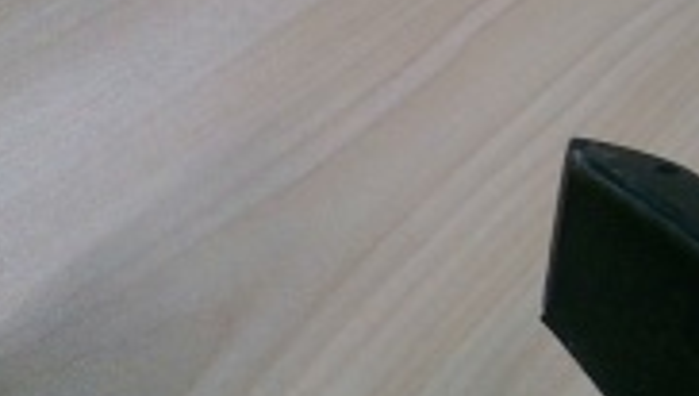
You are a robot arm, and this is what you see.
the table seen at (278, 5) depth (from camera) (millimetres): 174
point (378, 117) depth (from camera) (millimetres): 172
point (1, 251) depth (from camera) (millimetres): 133
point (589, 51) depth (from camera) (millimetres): 201
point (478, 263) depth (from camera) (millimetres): 168
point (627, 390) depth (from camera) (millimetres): 96
